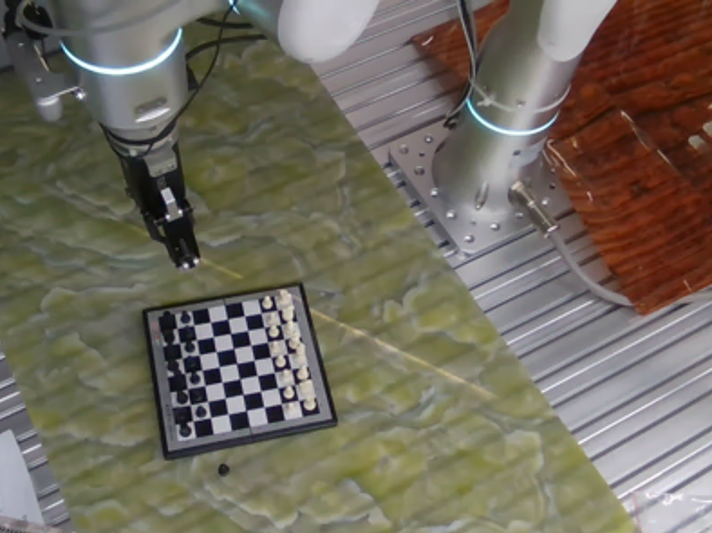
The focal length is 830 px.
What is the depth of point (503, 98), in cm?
103.8
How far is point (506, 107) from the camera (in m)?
1.047
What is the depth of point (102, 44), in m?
0.652
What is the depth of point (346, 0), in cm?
62.2
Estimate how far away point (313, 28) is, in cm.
62.2
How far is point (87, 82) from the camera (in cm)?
70.1
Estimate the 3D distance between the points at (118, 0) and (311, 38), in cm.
14.6
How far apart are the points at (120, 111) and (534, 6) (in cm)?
47.7
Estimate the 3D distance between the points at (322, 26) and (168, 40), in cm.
13.7
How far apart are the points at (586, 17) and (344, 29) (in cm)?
40.3
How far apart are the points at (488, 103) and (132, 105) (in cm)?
52.3
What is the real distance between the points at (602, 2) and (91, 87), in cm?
56.8
